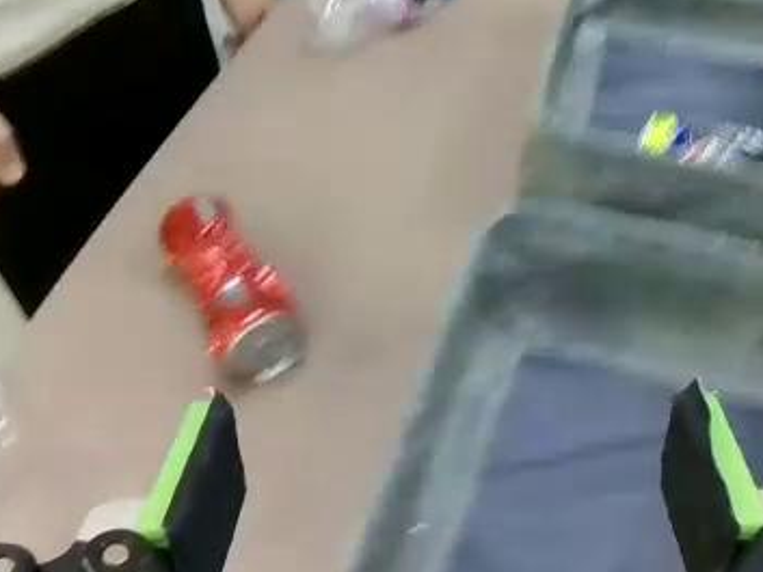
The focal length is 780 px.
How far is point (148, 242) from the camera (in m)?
0.532
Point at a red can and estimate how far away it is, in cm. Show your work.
Location: (243, 298)
Endpoints: (197, 302), (274, 268)
Size in the image = √((274 - 197)² + (302 - 268)²) = 84 px
Physical size ≈ 5.1 cm
Depth = focal length × physical size / size in the image = 780 × 5.1 / 84 = 47.4 cm
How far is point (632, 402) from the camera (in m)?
0.419
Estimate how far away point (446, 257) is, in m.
0.511
